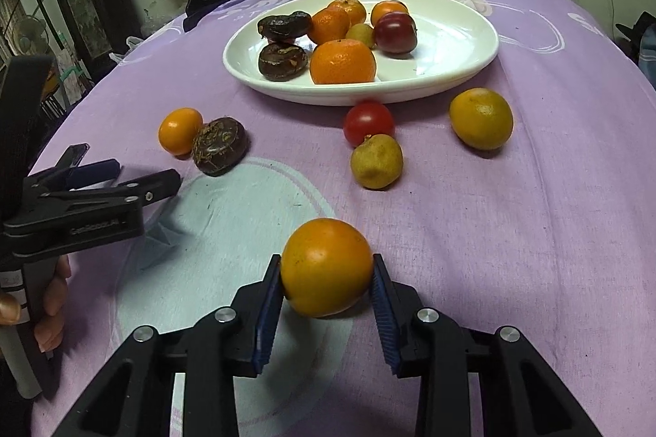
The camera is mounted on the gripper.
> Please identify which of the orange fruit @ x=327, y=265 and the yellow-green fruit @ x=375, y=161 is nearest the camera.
the orange fruit
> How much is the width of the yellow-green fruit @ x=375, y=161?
0.03 metres
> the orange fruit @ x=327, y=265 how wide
0.04 metres
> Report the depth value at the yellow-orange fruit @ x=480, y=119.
0.14 metres
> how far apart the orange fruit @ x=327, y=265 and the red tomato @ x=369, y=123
0.09 metres
